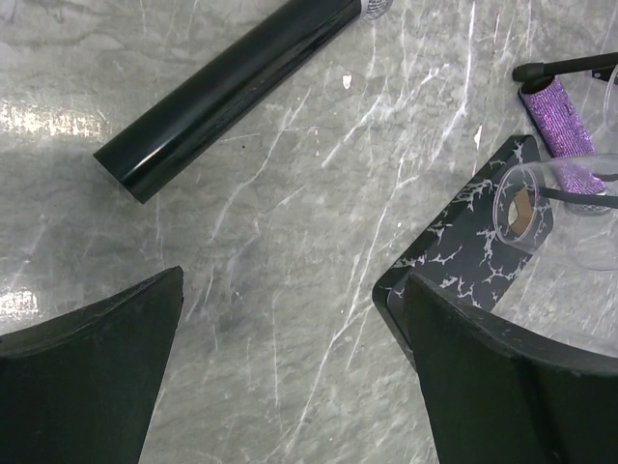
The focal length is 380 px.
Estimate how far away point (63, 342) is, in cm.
7.8
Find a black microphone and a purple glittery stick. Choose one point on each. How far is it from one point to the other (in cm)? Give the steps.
Black microphone: pixel (149, 154), depth ≈ 19.8 cm
Purple glittery stick: pixel (558, 123), depth ≈ 41.7 cm
Gap in the image plane ≈ 37.3 cm
Depth gap = 41.7 - 19.8 = 21.9 cm
Distance = √(gap in the image plane² + depth gap²) = √(37.3² + 21.9²) = 43.3 cm
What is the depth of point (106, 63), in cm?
20.6
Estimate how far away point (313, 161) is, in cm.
28.8
